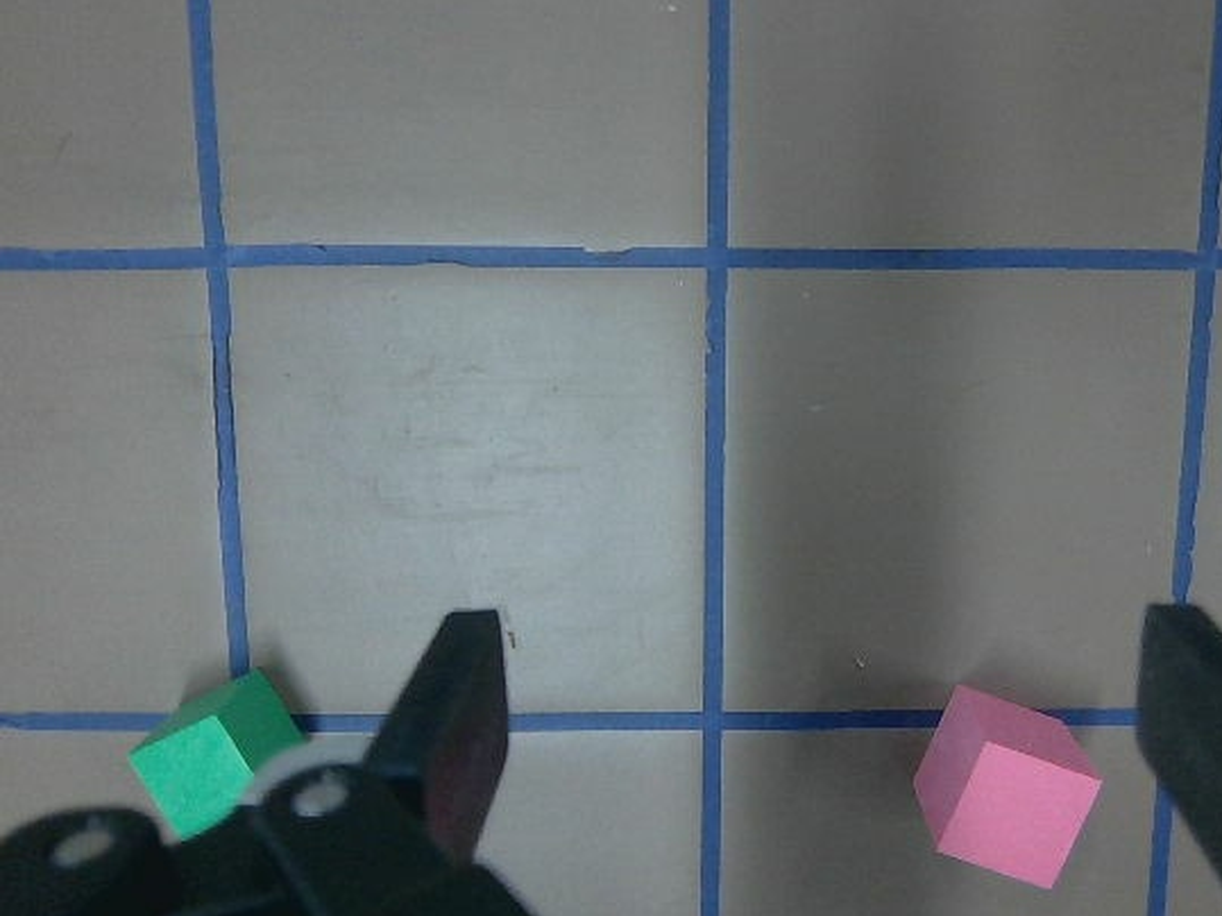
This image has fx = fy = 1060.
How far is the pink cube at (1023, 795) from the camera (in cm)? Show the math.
Actual size ≈ 8.4 cm
Opposite edges: (921, 757), (1087, 820)
Size in pixels = √((1087 - 921)² + (820 - 757)²) = 178 px
Distance = focal length × actual size / size in pixels = 1060 × 8.4 / 178 = 50.0 cm
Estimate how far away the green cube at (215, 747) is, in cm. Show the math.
Actual size ≈ 5.1 cm
Opposite edges: (186, 704), (244, 791)
Size in pixels = √((244 - 186)² + (791 - 704)²) = 105 px
Distance = focal length × actual size / size in pixels = 1060 × 5.1 / 105 = 51.5 cm
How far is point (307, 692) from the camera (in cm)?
53.5
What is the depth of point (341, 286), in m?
0.505
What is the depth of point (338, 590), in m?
0.528
